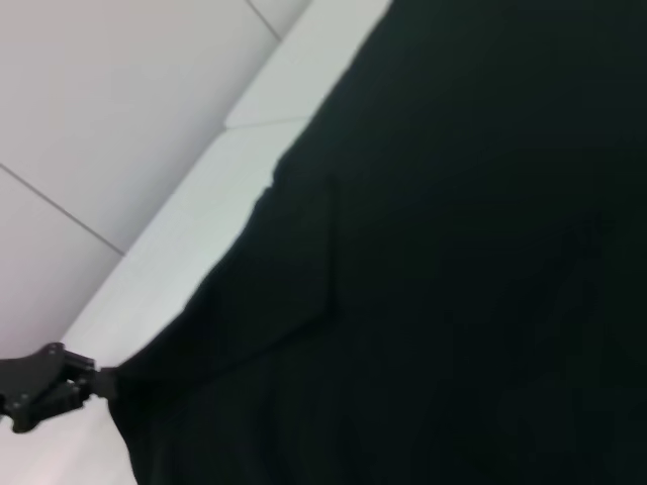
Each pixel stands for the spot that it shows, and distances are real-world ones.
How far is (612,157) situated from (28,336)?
2.374 feet

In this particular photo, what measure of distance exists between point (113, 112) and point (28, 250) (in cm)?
20.7

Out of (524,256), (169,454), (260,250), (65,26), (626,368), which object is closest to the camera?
(626,368)

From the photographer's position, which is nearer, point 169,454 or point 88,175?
point 169,454

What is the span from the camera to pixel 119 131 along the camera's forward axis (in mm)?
822

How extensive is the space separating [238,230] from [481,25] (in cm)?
29.6

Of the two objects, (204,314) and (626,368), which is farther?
(204,314)

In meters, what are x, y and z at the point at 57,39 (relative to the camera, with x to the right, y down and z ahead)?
(-0.333, -0.250, 0.757)

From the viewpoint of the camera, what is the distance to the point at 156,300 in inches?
25.15

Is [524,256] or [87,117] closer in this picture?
[524,256]

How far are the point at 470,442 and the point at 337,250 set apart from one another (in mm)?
205

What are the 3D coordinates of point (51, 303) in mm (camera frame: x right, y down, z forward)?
(-365, 78, 809)

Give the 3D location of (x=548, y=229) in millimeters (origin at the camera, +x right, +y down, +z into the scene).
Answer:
(126, -8, 356)

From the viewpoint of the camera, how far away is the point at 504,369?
0.319m

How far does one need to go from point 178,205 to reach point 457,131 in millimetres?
413

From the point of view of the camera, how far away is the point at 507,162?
41.1 cm

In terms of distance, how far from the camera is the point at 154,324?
60.6 centimetres

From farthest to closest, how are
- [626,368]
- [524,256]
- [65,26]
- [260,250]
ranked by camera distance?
1. [65,26]
2. [260,250]
3. [524,256]
4. [626,368]

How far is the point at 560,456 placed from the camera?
275 mm

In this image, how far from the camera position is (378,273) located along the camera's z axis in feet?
1.404

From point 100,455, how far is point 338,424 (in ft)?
0.857

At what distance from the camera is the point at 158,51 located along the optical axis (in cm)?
83.1

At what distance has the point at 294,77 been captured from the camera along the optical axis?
0.770 metres
